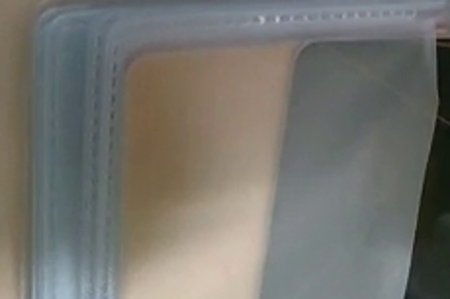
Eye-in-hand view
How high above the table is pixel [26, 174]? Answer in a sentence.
Measured up from the table, pixel [26, 174] is at 0.000 m.

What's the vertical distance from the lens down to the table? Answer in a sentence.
The camera is 0.094 m above the table.

